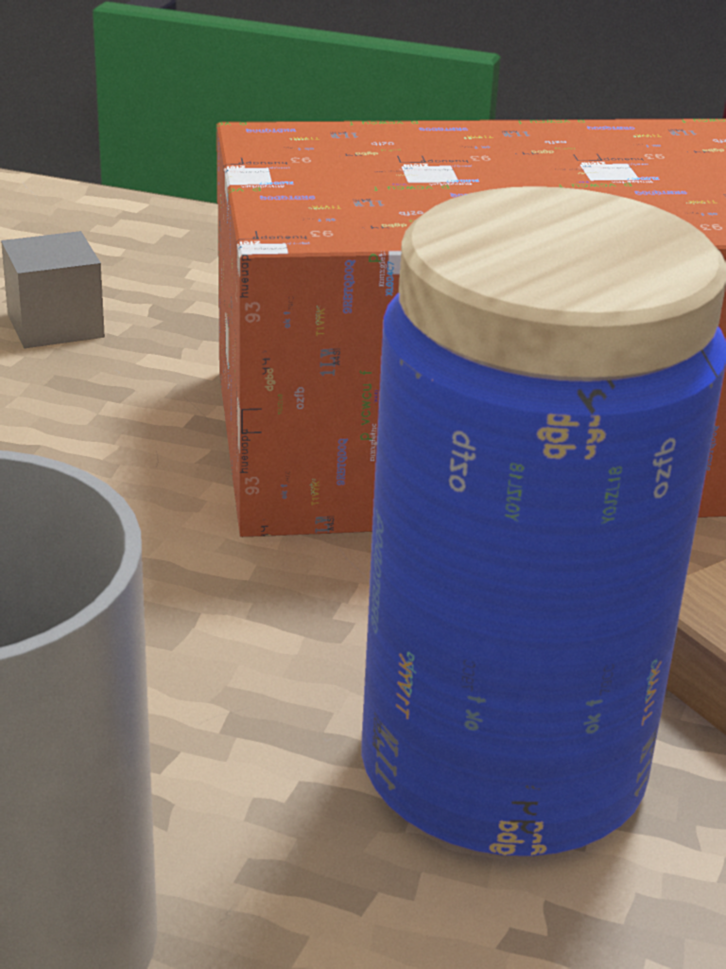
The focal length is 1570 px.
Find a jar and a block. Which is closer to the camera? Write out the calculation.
Jar: at (535, 510), depth ≈ 32.0 cm
Block: at (53, 289), depth ≈ 58.1 cm
Depths: 32.0 < 58.1
Closer to the camera: jar
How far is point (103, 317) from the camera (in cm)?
59.5
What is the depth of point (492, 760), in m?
0.357
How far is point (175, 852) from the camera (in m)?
0.376
